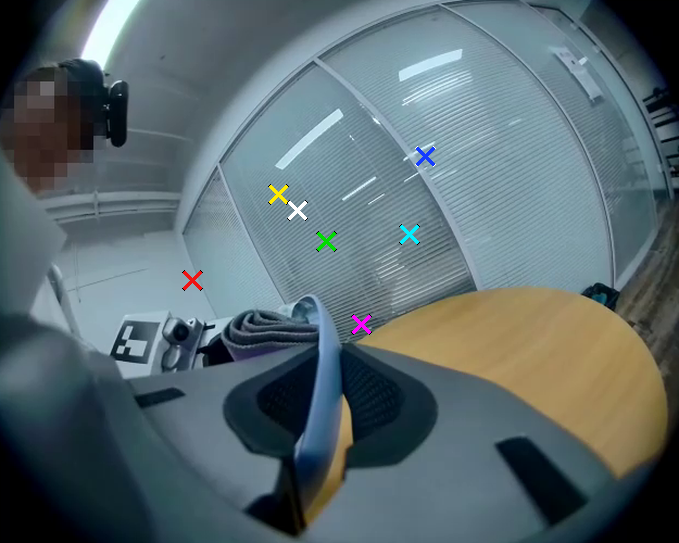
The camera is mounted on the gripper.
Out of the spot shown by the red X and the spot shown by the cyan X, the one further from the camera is the spot shown by the red X.
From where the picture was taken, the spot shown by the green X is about 89.9 cm away.
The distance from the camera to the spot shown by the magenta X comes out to 94.7 cm.
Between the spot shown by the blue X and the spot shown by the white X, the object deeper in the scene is the spot shown by the white X.
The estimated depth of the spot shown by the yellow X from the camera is 93.2 cm.
